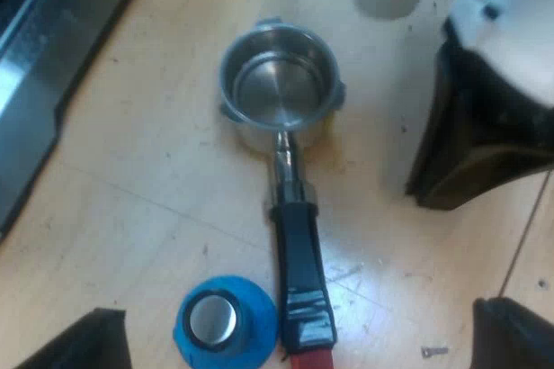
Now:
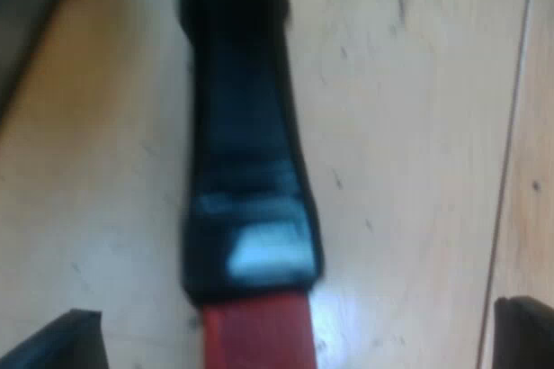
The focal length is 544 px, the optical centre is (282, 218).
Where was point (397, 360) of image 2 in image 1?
[421, 290]
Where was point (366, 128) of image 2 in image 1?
hidden
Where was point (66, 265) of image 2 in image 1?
[159, 149]
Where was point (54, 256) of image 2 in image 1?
[151, 140]
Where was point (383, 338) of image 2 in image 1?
[413, 269]
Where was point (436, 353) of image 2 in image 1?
[456, 292]
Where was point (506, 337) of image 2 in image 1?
on the gripper
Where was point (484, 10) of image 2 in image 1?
out of view
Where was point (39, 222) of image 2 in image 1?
[143, 109]
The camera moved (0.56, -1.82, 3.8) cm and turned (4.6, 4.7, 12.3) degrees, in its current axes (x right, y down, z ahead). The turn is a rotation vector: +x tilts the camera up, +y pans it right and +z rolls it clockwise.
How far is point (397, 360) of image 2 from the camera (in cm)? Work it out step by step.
Same point in image 1: (421, 290)
Lens distortion: small
Corrected for the turn = (421, 290) rotated by (-4.6, -4.7, -12.3) degrees = (393, 306)
Parallax in y = 306 − 360 = -54 px
Pixels from centre = 306 − 218 = 88 px
Depth = (focal length × move down − pixels from centre × move ahead) ÷ parallax = (544 × (-1.82) − 88 × 3.8) ÷ (-54) = (-990.08 − 334.4) ÷ (-54) = -1324.48 ÷ (-54) = 24.5 cm
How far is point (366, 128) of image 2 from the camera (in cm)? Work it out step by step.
Same point in image 1: hidden, so can't triangulate
Estimated depth ≈ 28.7 cm
